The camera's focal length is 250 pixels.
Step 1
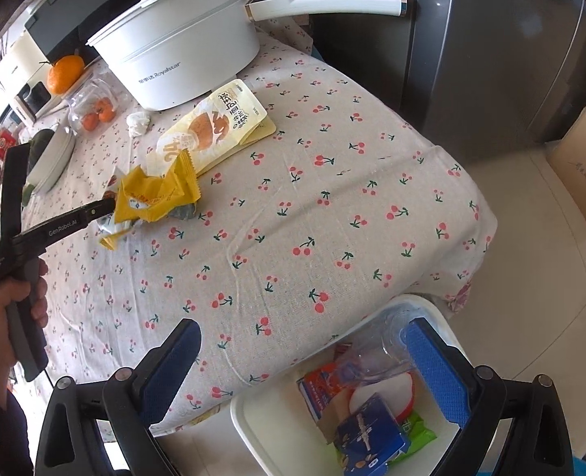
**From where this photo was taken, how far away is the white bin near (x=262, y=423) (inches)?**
8.4

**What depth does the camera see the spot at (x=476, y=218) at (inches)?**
6.8

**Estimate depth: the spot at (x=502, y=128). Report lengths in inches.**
15.0

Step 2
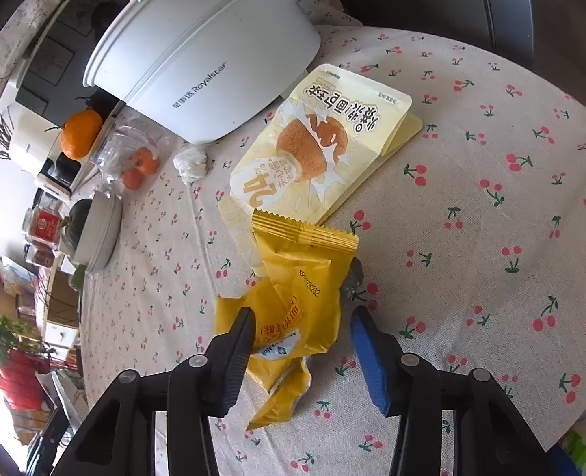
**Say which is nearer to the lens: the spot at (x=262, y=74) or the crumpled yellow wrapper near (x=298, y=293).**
crumpled yellow wrapper near (x=298, y=293)

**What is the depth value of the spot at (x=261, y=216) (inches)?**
4.3

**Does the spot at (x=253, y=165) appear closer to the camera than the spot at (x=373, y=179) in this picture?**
nope

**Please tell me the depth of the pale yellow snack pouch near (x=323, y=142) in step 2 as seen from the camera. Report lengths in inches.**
6.3

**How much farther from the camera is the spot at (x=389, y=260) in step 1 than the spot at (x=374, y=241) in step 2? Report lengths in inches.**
1.6

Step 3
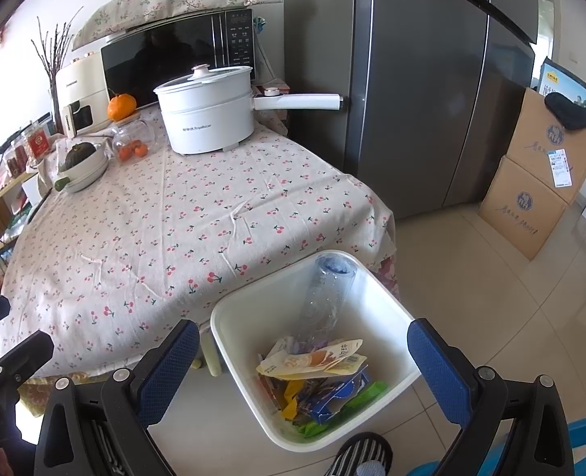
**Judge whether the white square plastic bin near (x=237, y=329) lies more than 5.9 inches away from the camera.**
yep

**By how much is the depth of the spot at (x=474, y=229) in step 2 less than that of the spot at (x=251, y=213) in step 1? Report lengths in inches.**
4.2

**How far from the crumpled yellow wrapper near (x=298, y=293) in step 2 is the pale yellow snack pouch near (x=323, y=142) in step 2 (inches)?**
4.2

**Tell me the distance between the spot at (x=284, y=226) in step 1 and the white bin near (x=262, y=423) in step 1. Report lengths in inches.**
8.3

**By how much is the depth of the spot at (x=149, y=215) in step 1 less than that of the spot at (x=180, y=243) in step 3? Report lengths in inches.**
5.7

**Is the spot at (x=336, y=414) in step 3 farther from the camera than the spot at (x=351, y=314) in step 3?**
nope

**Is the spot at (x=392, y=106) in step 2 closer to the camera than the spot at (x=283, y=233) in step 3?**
yep

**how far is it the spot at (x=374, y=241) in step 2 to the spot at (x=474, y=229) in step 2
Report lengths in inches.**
2.2

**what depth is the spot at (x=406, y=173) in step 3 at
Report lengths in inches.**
25.1

